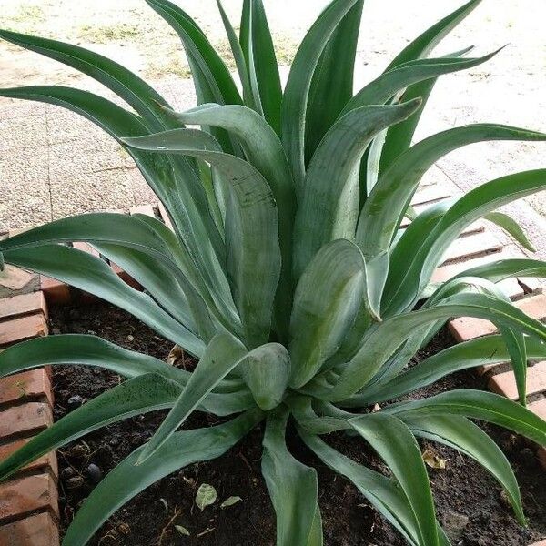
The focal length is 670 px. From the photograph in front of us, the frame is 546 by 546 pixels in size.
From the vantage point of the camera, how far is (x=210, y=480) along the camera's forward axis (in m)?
1.27

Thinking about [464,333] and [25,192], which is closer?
[464,333]

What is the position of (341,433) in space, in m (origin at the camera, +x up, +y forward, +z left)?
(-0.32, 1.35, -0.14)

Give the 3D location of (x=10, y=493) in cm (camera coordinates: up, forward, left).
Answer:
(-40, 121, 47)

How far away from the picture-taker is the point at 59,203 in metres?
2.18

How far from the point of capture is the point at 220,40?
10.4 feet

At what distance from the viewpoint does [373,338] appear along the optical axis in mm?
962

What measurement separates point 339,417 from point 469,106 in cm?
195

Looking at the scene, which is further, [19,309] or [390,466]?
[19,309]

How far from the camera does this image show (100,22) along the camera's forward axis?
3389mm

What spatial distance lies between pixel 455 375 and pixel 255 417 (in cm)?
49

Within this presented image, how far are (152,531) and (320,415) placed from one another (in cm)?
37

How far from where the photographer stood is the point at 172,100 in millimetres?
2727

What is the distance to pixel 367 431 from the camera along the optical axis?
0.98 m

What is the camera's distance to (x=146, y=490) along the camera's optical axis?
126cm

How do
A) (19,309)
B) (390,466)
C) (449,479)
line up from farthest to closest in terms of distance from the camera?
(19,309)
(449,479)
(390,466)

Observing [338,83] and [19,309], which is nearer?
[338,83]

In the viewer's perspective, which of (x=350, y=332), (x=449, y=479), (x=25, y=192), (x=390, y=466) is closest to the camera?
(x=390, y=466)

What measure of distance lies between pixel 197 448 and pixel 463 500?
1.70 ft

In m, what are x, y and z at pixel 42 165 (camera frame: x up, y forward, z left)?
(0.38, 2.38, 0.82)

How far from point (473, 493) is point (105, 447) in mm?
721

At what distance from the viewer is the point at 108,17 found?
344cm

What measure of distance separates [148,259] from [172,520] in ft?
1.56
